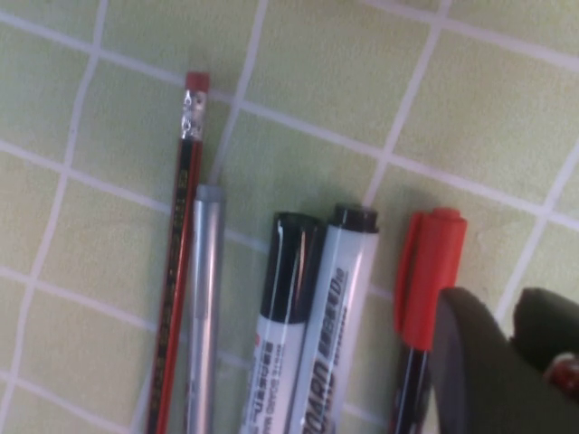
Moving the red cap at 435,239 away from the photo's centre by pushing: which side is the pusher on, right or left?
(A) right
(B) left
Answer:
B
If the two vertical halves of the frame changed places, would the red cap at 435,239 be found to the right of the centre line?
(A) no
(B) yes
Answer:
A
